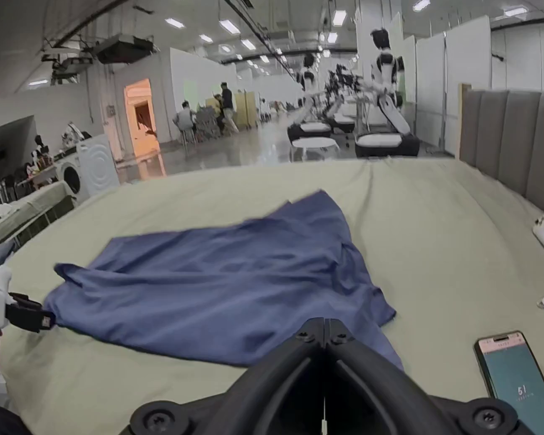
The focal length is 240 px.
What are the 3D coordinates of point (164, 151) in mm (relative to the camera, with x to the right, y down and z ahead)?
(-3133, -1827, 6320)

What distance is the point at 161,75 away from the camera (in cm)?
610.5

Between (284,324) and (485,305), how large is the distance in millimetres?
280

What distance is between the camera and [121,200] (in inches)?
37.67

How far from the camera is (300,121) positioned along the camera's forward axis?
3.843 m

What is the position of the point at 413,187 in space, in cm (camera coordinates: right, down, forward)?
(42.2, -9.2, 62.5)

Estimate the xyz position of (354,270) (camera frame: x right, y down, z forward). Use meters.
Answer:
(0.122, 0.080, 0.336)

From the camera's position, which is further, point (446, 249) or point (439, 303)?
point (446, 249)

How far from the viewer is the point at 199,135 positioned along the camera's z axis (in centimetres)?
660.4

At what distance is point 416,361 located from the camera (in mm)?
193

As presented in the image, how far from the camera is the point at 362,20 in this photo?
4.271m

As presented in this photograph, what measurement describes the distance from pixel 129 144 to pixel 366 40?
754.8 centimetres

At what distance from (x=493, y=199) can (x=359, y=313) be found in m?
0.595

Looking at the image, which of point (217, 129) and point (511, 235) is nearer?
point (511, 235)

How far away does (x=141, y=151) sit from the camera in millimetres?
7094

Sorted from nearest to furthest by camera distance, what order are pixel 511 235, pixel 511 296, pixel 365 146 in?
pixel 511 296, pixel 511 235, pixel 365 146

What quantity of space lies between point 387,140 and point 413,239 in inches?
86.62

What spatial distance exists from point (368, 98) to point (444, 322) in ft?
12.806

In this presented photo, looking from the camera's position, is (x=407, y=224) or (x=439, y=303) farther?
(x=407, y=224)

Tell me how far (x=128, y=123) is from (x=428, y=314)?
28.536ft

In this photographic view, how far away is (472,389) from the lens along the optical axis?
136mm

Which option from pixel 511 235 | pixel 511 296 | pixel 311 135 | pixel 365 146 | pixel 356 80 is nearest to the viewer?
pixel 511 296

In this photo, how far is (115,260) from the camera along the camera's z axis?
484mm
